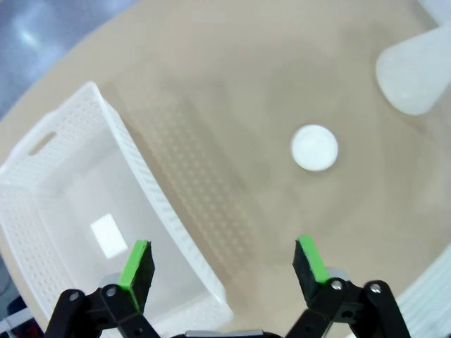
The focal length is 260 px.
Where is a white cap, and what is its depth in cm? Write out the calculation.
Location: (313, 144)
Endpoints: (314, 124), (314, 170)
Apparent size = 170 - 124 = 46 px
Real size: about 5.4 cm
Depth = focal length * real size / apparent size = 260 * 5.4 / 46 = 30.5 cm
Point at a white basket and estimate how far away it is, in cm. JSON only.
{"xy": [89, 174], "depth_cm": 30.7}
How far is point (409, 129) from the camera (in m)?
0.286
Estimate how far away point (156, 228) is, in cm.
29.5
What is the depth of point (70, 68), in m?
0.327
